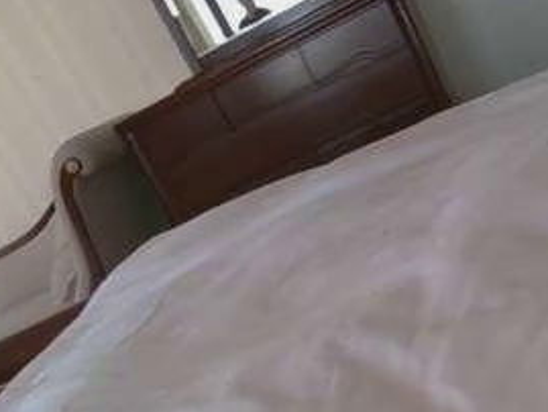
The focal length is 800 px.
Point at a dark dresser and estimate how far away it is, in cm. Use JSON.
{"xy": [347, 76], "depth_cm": 282.4}
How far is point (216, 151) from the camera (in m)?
2.969
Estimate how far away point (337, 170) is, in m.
1.254
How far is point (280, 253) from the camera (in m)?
0.921
